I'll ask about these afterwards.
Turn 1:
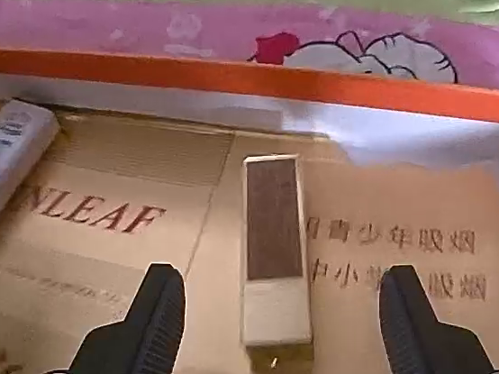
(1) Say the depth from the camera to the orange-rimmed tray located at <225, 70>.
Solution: I'd say 6.9 inches.
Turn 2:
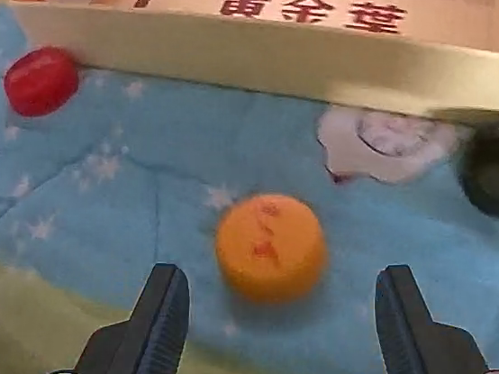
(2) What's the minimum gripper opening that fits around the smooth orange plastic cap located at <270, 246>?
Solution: 1.2 inches or so.
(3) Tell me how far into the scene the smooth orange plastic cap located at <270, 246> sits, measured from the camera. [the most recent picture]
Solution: That's 5.7 inches.
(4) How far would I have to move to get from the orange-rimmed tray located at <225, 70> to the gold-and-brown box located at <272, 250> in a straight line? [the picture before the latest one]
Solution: My estimate is 2.4 inches.
